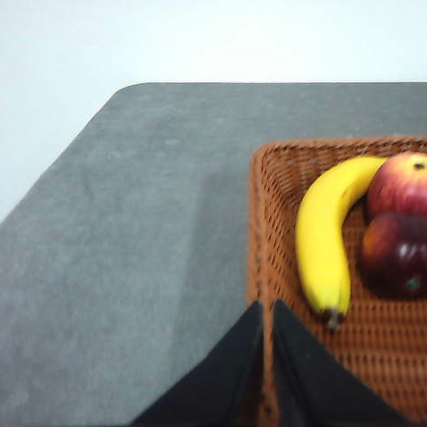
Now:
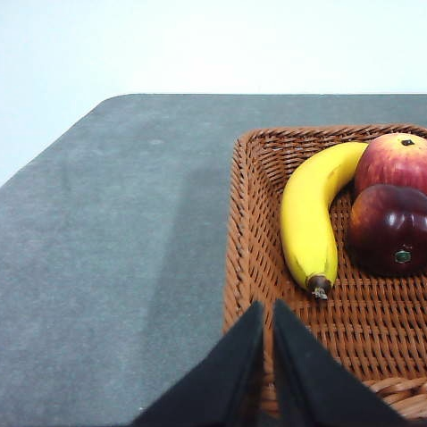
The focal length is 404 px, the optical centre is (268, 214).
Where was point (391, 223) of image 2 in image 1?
[402, 254]
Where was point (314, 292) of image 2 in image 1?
[329, 323]
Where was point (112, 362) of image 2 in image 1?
[144, 382]
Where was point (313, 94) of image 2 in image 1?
[326, 83]
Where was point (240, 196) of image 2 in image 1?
[257, 223]
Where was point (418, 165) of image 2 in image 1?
out of view
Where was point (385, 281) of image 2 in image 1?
[395, 304]
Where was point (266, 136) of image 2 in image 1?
[281, 149]
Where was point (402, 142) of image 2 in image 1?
[414, 166]
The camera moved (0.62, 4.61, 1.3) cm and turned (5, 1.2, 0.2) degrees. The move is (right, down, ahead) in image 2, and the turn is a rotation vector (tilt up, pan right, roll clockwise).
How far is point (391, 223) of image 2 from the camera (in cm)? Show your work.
In image 1: (402, 254)
Lens distortion: small
Without the rotation = (402, 254) rotated by (-5, -1.2, -0.2) degrees = (394, 289)
Disparity in y = 289 − 223 = 66 px
Pixels from centre = 289 − 214 = 75 px
Depth = (focal length × move down − pixels from centre × move ahead) ÷ disparity = (404 × 4.61 − 75 × 1.3) ÷ 66 = (1862.44 − 97.5) ÷ 66 = 1764.94 ÷ 66 = 26.7 cm
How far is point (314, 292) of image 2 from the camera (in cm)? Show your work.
In image 1: (329, 323)
Lens distortion: small
Without the rotation = (329, 323) rotated by (-5, -1.2, -0.2) degrees = (322, 361)
Disparity in y = 361 − 292 = 69 px
Pixels from centre = 361 − 214 = 147 px
Depth = (focal length × move down − pixels from centre × move ahead) ÷ disparity = (404 × 4.61 − 147 × 1.3) ÷ 69 = (1862.44 − 191.1) ÷ 69 = 1671.34 ÷ 69 = 24.2 cm
